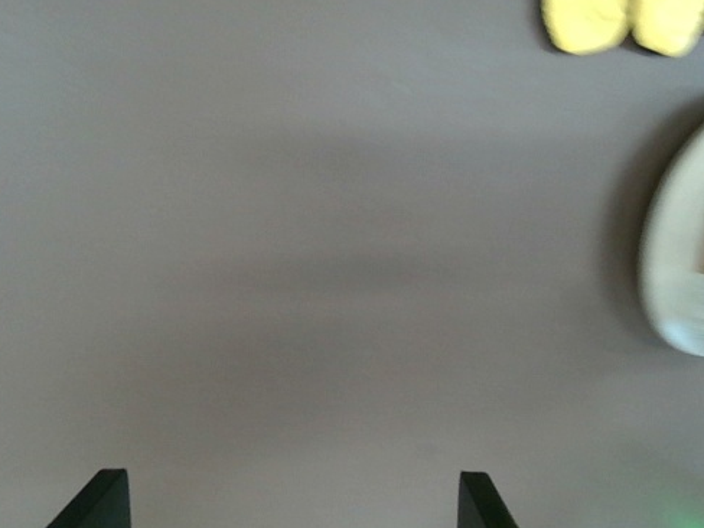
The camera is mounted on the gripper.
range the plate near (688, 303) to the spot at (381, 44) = 46.6 cm.
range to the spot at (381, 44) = 47.0 cm.
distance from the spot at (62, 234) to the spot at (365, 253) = 25.3 cm.
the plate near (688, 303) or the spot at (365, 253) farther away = The plate near (688, 303).
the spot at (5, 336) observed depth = 42.4 cm.
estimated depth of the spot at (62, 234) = 42.0 cm.
